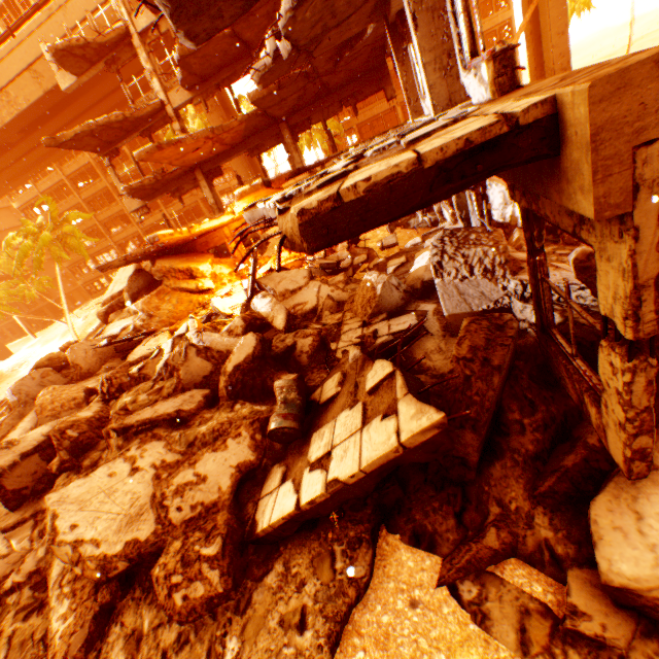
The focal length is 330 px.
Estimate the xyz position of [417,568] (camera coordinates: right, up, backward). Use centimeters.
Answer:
(102, -279, -383)

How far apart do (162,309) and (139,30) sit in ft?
41.5

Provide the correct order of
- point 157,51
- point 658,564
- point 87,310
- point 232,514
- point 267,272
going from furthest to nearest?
point 87,310 → point 157,51 → point 267,272 → point 232,514 → point 658,564

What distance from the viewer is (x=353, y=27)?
7.93m

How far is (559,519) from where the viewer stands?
3.49 m

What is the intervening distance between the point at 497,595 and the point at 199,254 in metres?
18.0

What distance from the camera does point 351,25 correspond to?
25.3ft

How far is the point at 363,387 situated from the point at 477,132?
128 inches

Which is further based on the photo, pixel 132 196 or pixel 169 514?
pixel 132 196

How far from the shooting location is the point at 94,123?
49.6 feet

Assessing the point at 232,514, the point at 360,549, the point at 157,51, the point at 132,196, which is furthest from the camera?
the point at 157,51

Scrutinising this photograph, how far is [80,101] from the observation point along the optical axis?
27.0m

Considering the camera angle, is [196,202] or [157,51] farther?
[196,202]

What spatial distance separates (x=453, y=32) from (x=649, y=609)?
5.96 meters

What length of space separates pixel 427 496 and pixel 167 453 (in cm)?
410

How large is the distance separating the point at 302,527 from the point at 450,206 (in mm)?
10358

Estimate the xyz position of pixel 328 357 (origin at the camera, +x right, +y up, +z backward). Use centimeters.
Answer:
(-1, -59, -686)

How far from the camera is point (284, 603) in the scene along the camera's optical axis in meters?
3.74

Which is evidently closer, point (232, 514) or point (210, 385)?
point (232, 514)

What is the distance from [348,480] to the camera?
343cm

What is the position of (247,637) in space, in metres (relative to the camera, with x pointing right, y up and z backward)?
(-0.89, -3.35, -3.58)

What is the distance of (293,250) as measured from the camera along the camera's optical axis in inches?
111

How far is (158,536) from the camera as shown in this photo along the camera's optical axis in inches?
173
